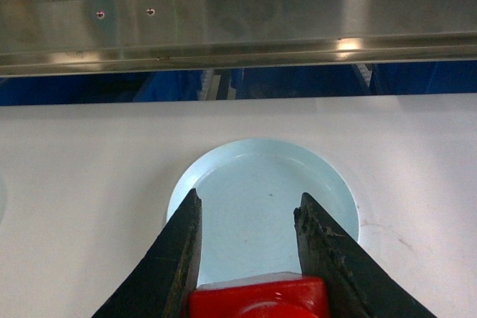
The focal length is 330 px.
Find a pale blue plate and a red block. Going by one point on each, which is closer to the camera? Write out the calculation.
Pale blue plate: pixel (250, 182), depth ≈ 37.0 cm
Red block: pixel (298, 296), depth ≈ 7.2 cm
Comparison: 7.2 < 37.0
Answer: red block
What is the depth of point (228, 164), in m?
0.388
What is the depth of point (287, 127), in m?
0.430
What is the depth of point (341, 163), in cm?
37.9
